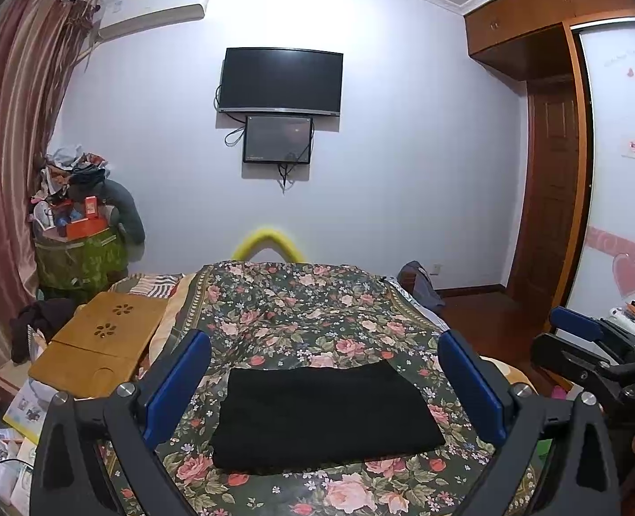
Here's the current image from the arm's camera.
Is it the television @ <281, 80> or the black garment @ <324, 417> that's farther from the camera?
television

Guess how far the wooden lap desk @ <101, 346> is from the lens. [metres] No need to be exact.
0.6

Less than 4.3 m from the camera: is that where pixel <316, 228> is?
Yes

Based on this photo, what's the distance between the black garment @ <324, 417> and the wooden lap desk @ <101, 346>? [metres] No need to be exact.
0.6

